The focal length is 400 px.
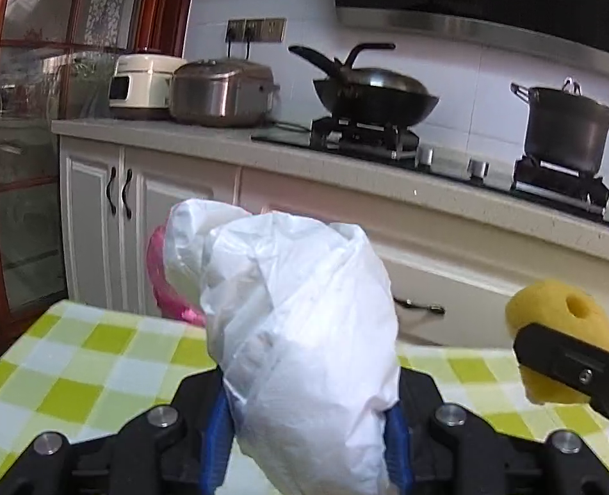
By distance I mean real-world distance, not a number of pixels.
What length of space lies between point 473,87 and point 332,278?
44.92 inches

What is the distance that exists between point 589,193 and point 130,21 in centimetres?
167.2

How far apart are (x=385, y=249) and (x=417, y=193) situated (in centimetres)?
12.1

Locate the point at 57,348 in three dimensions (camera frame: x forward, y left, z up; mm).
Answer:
(381, 285, -116)

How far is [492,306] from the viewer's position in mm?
586

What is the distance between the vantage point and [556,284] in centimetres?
15.8

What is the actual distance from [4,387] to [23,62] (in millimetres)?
1218

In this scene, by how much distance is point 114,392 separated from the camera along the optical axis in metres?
0.342

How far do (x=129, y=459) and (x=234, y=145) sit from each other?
698mm

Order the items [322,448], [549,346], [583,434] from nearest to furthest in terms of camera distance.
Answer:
[322,448] → [549,346] → [583,434]

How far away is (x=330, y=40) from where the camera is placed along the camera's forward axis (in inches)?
46.03

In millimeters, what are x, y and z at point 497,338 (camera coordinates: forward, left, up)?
(592, -322, -152)

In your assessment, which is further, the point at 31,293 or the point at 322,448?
the point at 31,293

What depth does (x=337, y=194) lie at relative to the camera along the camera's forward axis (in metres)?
0.667

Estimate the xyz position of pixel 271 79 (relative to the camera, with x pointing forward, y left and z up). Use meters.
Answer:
(1.177, 0.105, 0.535)

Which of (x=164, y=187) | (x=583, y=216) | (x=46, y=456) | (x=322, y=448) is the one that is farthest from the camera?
(x=164, y=187)

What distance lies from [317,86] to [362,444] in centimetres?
87.4

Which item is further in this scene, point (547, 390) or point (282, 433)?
point (547, 390)

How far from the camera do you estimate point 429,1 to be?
874mm

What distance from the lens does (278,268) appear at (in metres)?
0.090

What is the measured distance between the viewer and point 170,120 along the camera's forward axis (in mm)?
1168

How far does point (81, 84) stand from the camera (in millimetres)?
1238

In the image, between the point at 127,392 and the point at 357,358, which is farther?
the point at 127,392
